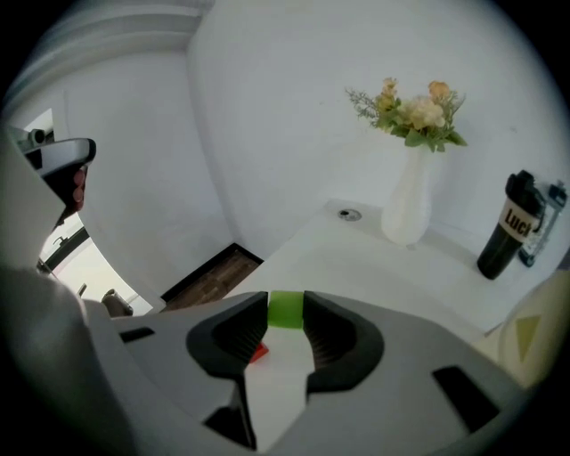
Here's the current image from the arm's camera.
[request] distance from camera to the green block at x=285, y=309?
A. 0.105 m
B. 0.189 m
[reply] A
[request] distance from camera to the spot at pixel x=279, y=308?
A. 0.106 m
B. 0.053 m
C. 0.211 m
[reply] A
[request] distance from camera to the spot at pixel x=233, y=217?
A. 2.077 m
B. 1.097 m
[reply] B
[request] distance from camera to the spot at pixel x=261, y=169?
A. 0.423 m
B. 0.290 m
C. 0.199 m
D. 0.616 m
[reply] D
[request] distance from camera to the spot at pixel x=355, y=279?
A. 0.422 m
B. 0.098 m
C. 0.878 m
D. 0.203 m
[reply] D
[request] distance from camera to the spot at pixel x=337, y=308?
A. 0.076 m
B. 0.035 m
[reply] A
